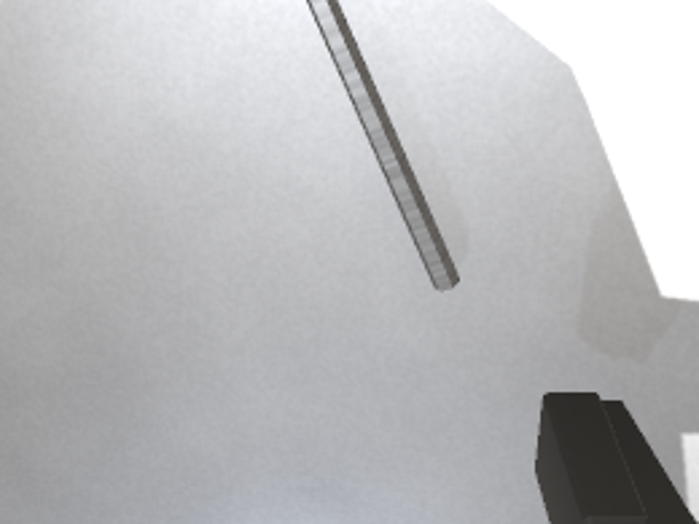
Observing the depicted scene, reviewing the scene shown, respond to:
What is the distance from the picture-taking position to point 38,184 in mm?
146

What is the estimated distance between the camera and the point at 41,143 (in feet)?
0.47

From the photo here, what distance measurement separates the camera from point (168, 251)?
0.482ft

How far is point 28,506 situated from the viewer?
0.555 feet

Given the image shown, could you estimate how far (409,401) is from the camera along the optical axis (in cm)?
15.0
